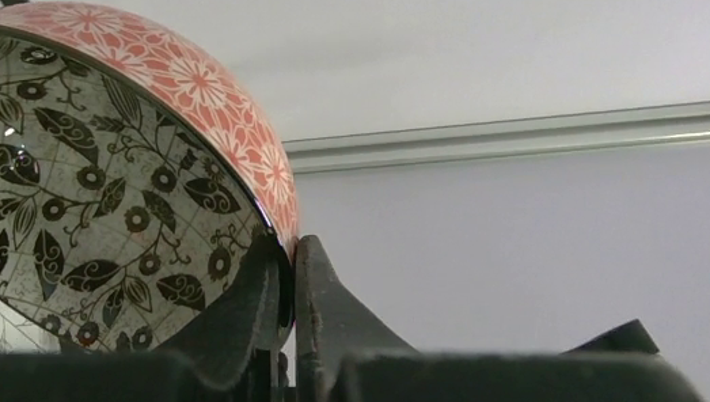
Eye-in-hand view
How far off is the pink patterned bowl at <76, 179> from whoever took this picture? 17.5 centimeters.
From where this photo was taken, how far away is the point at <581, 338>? 54.0 centimeters.
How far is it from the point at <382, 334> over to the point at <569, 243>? 50.9 centimeters.
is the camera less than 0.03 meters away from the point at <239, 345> No.
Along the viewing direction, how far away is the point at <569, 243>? 55.7 centimeters.
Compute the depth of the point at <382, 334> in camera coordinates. 8.4 centimeters.
